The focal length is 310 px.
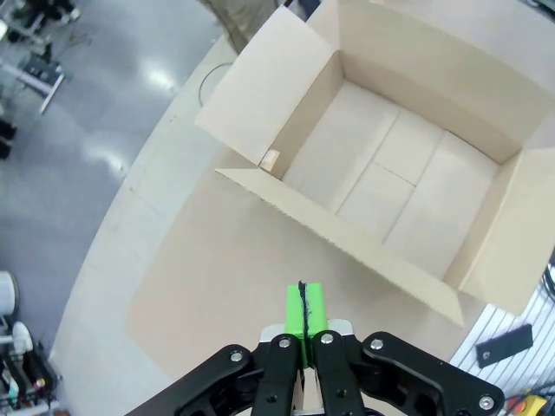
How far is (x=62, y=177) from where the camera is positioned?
1.93 metres

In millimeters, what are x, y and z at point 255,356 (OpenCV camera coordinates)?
(-7, 51, 103)

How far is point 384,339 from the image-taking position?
10.0cm

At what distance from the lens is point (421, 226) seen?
49.9 cm

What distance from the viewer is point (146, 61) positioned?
1.87m

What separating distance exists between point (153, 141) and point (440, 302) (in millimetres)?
1733

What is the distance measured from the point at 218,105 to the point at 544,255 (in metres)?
0.47

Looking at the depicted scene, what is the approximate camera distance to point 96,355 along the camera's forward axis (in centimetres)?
156.0

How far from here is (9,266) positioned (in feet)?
6.63

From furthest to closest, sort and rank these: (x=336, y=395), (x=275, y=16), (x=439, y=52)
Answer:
1. (x=275, y=16)
2. (x=439, y=52)
3. (x=336, y=395)

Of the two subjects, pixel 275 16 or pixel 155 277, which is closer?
pixel 275 16

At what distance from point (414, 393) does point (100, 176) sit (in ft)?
6.90

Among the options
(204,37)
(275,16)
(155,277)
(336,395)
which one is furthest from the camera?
(204,37)

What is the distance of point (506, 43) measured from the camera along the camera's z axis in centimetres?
48.7

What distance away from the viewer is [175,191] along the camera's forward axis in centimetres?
159.7

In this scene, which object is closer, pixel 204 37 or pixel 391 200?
pixel 391 200

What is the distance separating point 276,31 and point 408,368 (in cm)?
47.8

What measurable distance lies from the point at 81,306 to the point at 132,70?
1611 mm

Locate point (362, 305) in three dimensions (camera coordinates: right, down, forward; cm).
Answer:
(14.8, 15.9, 50.5)

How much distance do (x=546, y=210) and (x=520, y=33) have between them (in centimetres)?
50.7

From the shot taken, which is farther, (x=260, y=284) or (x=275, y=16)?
(x=260, y=284)

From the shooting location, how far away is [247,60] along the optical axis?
431mm

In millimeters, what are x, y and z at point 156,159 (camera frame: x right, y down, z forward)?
(-670, -293, 1674)
